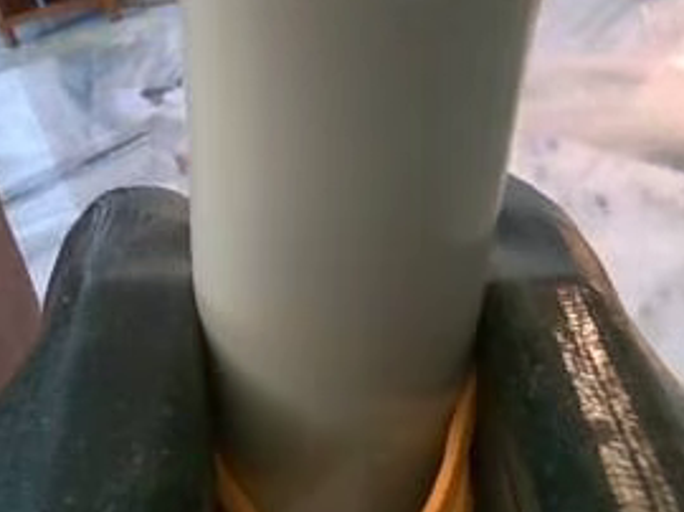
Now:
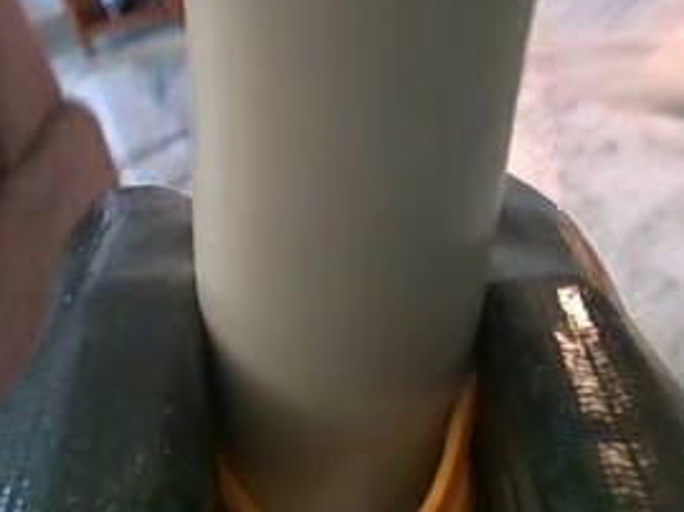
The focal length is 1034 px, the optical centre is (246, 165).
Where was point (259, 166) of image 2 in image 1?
moved
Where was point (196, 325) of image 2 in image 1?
on the gripper
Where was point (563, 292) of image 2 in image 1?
on the gripper
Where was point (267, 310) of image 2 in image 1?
moved
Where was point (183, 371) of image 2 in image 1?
on the gripper
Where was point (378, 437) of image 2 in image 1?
on the gripper
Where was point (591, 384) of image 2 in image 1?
on the gripper
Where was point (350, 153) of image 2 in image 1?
moved
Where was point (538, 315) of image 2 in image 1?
on the gripper
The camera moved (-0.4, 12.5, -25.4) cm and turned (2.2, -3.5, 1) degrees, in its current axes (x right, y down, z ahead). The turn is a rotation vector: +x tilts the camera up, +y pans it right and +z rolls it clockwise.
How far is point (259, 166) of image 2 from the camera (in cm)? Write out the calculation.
Match in image 1: it moved, so can't triangulate
Depth by eye ≈ 6.1 cm
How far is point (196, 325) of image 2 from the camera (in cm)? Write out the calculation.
Match in image 1: it moves with the camera, so can't triangulate
Depth by eye ≈ 6.9 cm
